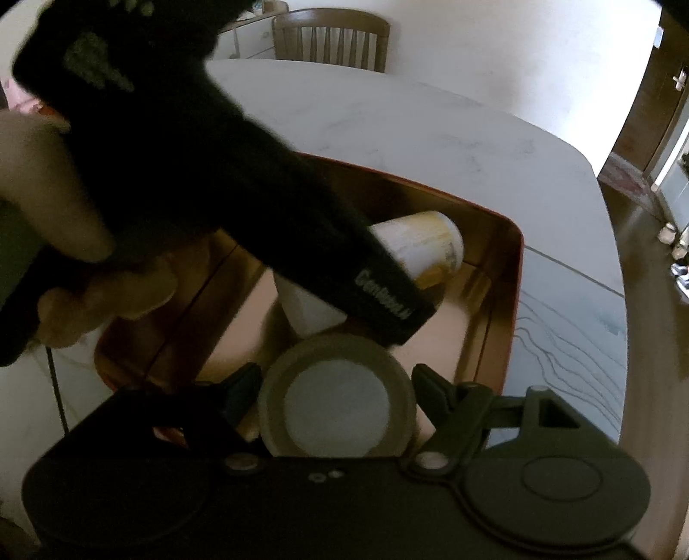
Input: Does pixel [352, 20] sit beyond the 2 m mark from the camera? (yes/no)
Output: No.
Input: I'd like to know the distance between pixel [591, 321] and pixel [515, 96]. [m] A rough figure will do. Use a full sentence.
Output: The direct distance between pixel [591, 321] and pixel [515, 96] works out to 1.00 m.
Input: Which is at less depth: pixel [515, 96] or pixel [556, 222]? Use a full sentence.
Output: Pixel [515, 96] and pixel [556, 222] differ in depth, and the closer of them is pixel [556, 222].
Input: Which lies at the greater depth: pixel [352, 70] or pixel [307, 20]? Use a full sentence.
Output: Out of pixel [352, 70] and pixel [307, 20], the one further from the camera is pixel [307, 20].
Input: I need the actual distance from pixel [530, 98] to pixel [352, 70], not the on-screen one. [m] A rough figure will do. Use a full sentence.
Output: The Euclidean distance from pixel [530, 98] to pixel [352, 70] measures 0.76 m.
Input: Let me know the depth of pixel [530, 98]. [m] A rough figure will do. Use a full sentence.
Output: Measured from the camera, pixel [530, 98] is 0.79 m away.
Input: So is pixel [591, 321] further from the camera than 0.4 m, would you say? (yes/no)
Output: No.
